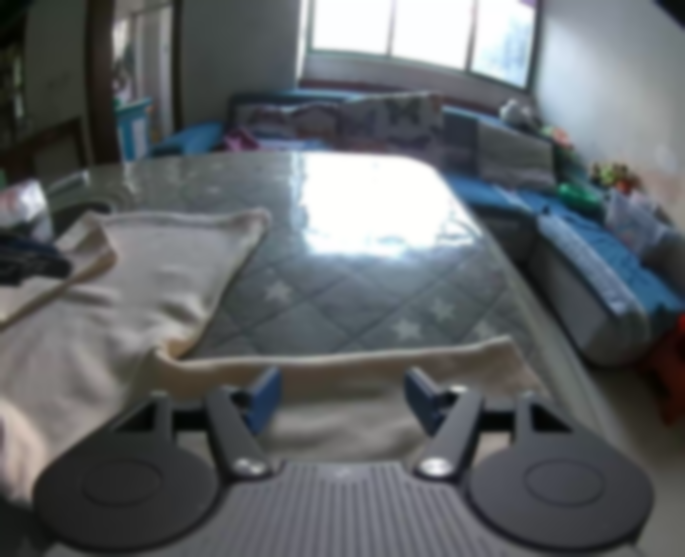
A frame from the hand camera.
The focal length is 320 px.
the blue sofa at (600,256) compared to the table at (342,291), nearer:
The table.
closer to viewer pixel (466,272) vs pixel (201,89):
Pixel (466,272).
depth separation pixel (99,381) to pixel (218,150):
49.0 inches.
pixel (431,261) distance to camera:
11.7 inches.
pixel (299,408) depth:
6.7 inches.
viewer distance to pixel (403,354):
7.7 inches.
